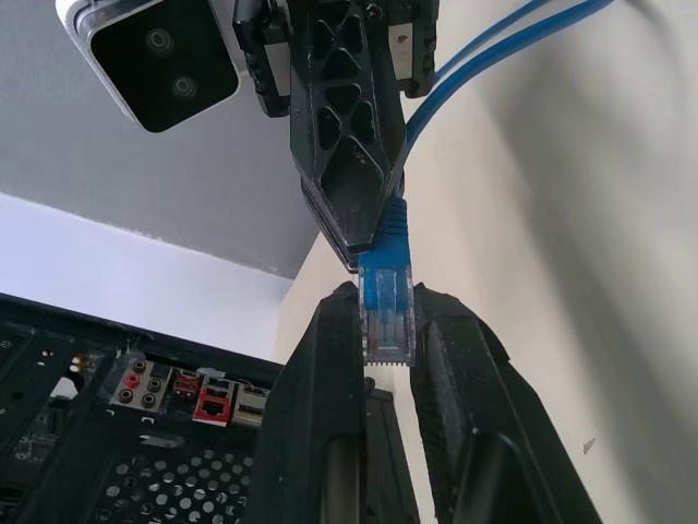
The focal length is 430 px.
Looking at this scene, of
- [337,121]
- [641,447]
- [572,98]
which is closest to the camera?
[337,121]

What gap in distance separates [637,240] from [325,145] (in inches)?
4.91

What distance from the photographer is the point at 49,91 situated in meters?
0.745

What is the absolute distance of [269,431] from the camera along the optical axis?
0.063 metres

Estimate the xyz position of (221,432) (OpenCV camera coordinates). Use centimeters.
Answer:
(-9.3, 12.3, 31.4)

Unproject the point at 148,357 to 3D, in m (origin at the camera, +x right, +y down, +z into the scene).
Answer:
(-0.142, 0.066, 0.303)

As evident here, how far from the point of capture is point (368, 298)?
0.294ft

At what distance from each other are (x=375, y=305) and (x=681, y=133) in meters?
0.142

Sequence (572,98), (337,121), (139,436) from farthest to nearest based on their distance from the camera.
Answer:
(139,436)
(572,98)
(337,121)

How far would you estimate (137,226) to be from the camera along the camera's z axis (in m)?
1.019

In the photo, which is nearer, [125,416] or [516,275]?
[516,275]

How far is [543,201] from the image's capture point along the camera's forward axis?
8.36 inches

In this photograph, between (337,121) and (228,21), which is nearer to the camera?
(337,121)

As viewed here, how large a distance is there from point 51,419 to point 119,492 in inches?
2.53

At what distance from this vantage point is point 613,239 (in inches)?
6.56

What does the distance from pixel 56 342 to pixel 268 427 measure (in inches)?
12.40

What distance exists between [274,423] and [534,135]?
0.225 meters

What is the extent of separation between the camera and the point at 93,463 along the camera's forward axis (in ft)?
0.852

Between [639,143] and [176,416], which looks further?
[176,416]

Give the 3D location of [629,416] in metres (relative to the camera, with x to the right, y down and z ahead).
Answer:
(0.092, 0.050, 0.139)

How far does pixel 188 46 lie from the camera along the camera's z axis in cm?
14.1

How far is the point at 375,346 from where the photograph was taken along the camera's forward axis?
8.8 cm

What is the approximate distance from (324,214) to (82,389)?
0.269 metres
